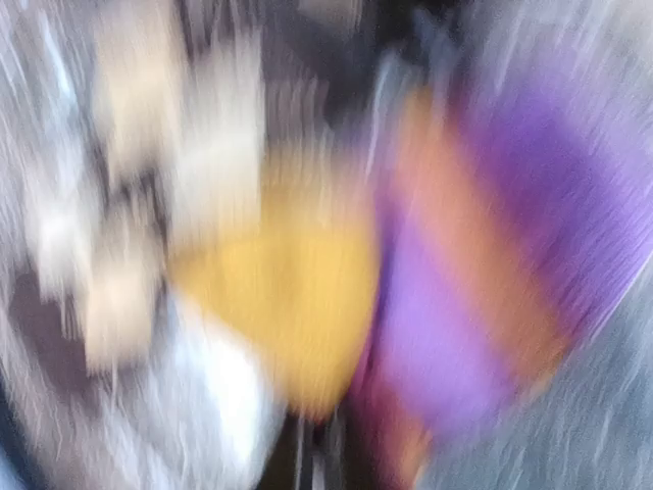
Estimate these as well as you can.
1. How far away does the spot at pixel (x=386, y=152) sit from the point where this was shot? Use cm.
8.9 centimeters
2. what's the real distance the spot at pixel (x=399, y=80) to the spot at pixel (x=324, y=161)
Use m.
0.032 meters
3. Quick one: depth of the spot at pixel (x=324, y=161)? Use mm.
92 millimeters
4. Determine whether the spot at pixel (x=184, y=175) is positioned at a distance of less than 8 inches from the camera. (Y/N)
Y
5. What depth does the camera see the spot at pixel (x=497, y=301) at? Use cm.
9.0 centimeters
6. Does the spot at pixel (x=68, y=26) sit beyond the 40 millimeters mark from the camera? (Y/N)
Y
